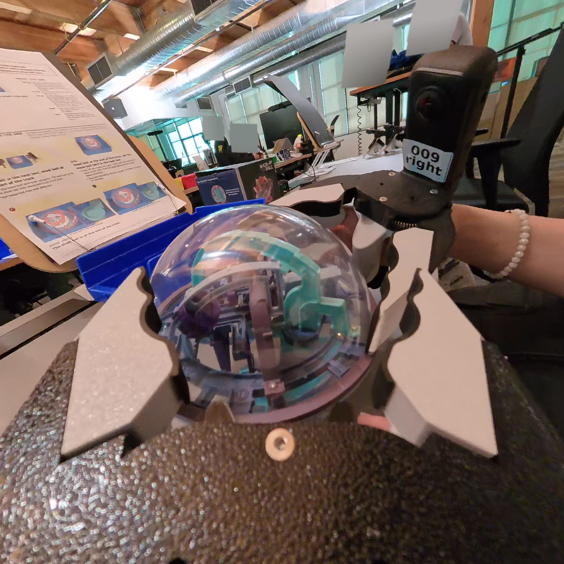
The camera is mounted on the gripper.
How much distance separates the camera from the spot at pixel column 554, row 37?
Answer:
In camera coordinates, the spot at pixel column 554, row 37 has a depth of 372 centimeters.
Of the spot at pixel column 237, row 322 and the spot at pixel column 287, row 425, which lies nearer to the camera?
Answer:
Of the spot at pixel column 287, row 425 and the spot at pixel column 237, row 322, the one nearer the lens is the spot at pixel column 287, row 425.
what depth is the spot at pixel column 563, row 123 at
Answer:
The camera sees the spot at pixel column 563, row 123 at a depth of 77 centimeters.
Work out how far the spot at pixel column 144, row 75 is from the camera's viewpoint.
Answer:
Measured from the camera, the spot at pixel column 144, row 75 is 475 centimeters away.
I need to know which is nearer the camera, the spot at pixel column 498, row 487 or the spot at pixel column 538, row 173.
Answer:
Weighing the spot at pixel column 498, row 487 against the spot at pixel column 538, row 173 for camera distance, the nearer is the spot at pixel column 498, row 487.
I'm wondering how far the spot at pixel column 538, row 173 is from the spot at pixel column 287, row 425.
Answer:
Taking depth into account, the spot at pixel column 287, row 425 and the spot at pixel column 538, row 173 are 129 centimeters apart.
